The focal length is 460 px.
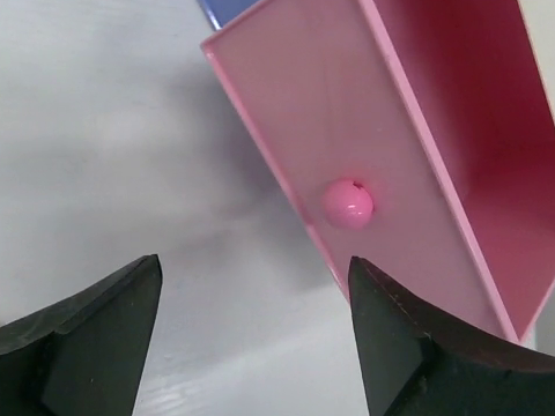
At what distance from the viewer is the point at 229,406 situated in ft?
0.877

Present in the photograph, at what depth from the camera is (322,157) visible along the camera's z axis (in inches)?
6.34

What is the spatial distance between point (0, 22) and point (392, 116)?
0.593 feet

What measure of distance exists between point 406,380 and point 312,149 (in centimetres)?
9.3

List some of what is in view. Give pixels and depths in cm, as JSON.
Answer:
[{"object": "pink drawer", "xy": [411, 133], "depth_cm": 13.3}]

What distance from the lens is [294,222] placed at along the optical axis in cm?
30.1

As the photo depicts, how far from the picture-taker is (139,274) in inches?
5.03

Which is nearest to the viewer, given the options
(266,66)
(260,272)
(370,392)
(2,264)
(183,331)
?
(370,392)

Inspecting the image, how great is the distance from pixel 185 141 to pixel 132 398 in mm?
160

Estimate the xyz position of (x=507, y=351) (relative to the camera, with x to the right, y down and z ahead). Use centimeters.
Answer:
(3.8, 2.4, 7.6)

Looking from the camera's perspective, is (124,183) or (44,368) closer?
(44,368)

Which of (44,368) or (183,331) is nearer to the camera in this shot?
(44,368)

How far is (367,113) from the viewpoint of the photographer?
0.454 ft

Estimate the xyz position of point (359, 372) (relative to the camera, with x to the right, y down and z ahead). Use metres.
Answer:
(0.060, 0.122, 0.336)

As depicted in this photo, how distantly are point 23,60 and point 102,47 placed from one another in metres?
0.038

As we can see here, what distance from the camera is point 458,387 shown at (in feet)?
0.209

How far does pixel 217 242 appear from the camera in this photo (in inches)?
10.44

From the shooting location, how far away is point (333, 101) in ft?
0.471
